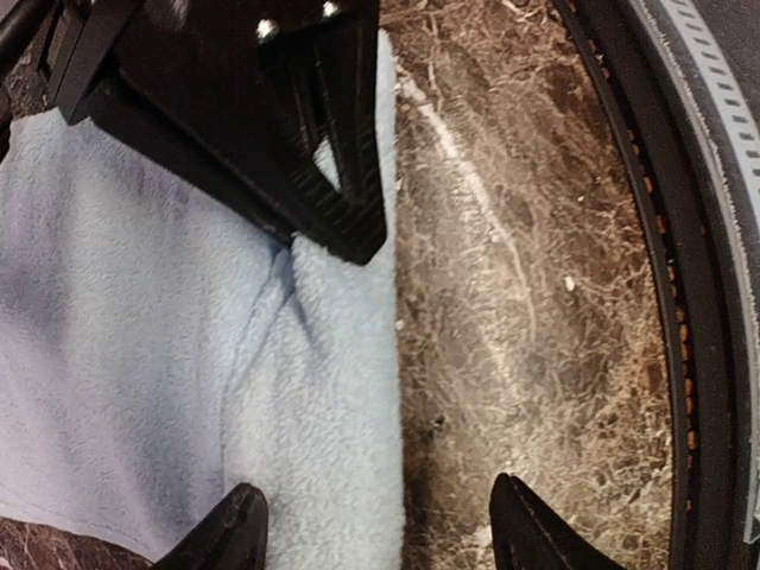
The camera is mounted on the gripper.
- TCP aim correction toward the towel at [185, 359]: Left: 5.9 centimeters, then up: 2.0 centimeters.
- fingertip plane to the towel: 3.3 centimeters.
